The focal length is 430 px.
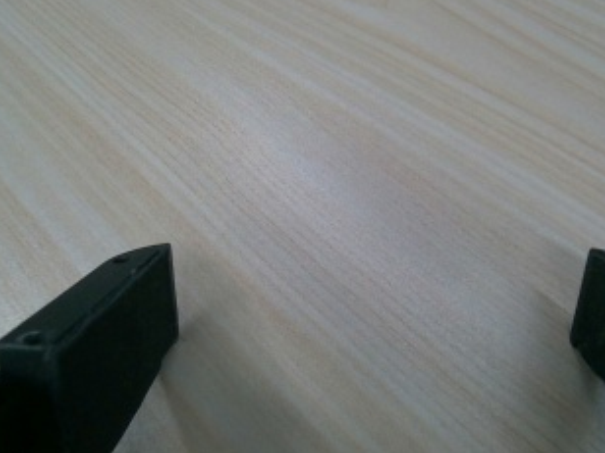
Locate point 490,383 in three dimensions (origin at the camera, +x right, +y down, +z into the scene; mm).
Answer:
(41, 35, 91)

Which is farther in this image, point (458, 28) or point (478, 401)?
point (458, 28)

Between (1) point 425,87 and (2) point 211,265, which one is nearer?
(2) point 211,265

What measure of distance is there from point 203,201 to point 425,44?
0.091 meters

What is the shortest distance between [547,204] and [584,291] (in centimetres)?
4.0

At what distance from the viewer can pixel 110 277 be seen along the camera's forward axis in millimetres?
71

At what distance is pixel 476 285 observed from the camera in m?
0.101

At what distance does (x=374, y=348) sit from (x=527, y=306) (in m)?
0.038

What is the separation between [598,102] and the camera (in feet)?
0.413

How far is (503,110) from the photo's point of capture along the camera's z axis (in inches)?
4.97

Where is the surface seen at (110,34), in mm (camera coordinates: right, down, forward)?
(-66, -66, 151)

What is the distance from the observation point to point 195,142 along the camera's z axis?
0.416 feet

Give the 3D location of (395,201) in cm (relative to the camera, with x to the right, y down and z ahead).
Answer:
(2.5, -0.7, 11.4)

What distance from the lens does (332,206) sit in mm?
114

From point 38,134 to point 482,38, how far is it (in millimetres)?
145

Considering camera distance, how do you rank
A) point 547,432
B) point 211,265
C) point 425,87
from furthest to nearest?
point 425,87 → point 211,265 → point 547,432

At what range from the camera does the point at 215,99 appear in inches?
5.29

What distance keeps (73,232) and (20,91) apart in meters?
0.059

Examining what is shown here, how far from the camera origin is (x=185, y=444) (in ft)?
0.294

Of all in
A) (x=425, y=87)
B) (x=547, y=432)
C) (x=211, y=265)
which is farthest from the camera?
(x=425, y=87)

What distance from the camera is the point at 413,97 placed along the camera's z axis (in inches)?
5.14

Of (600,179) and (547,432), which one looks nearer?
(547,432)

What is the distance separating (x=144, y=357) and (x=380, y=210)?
0.218ft
